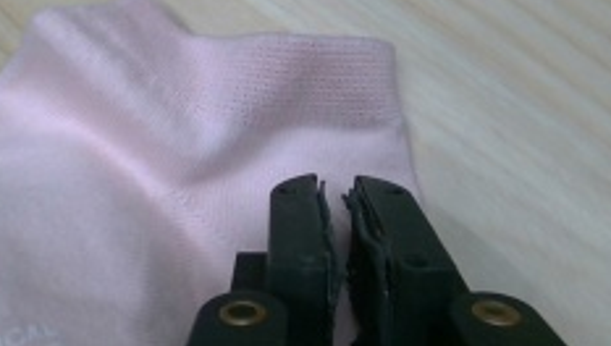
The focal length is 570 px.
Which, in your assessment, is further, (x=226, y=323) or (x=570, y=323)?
(x=570, y=323)

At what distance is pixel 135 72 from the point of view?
0.322 feet

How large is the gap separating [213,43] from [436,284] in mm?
59

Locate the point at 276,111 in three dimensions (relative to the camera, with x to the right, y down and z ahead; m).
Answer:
(-0.005, -0.011, 0.100)

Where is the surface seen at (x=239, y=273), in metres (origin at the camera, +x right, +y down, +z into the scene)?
(-0.009, 0.015, 0.081)

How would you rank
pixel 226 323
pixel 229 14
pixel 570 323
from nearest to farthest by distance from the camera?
pixel 226 323 → pixel 570 323 → pixel 229 14

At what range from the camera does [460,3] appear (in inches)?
5.15

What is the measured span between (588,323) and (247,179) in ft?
0.23

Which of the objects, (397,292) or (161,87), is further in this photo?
(161,87)

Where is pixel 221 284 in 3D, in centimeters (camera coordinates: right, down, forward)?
(-1.4, 1.8, 9.4)

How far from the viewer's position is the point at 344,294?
0.302ft

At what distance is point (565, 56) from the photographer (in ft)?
0.41

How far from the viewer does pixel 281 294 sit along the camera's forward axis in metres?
0.07

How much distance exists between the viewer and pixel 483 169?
12.0cm

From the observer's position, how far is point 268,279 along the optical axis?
0.246 feet

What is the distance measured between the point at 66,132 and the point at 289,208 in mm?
41

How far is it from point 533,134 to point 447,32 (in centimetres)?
2.9

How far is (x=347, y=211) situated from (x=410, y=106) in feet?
0.13

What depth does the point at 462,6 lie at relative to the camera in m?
0.13

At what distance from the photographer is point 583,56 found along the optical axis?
0.413ft

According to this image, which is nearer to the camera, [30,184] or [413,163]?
[30,184]

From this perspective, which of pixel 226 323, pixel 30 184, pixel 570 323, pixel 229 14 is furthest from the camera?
pixel 229 14

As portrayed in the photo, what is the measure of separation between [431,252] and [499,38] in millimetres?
71
